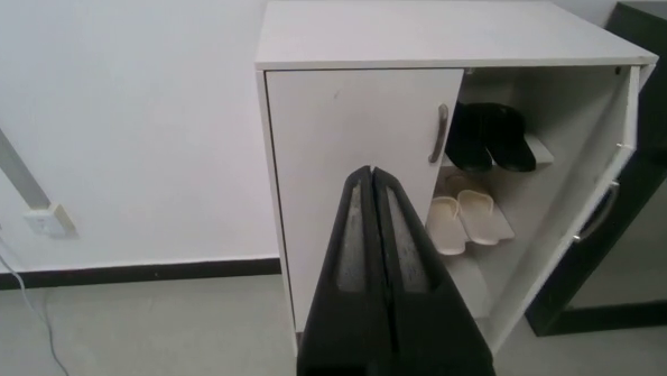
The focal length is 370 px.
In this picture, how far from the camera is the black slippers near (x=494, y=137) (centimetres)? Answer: 72.4 centimetres
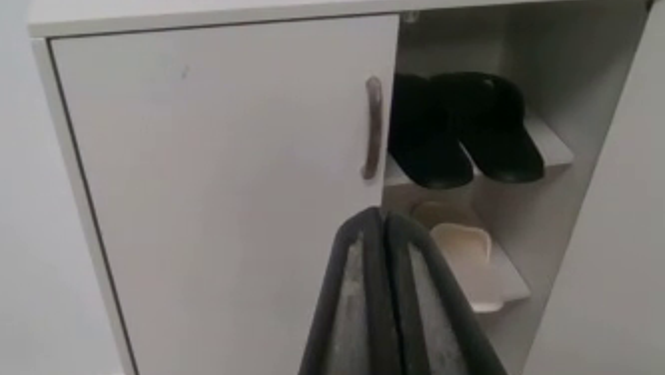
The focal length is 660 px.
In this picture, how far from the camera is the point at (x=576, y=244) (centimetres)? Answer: 74.6 centimetres
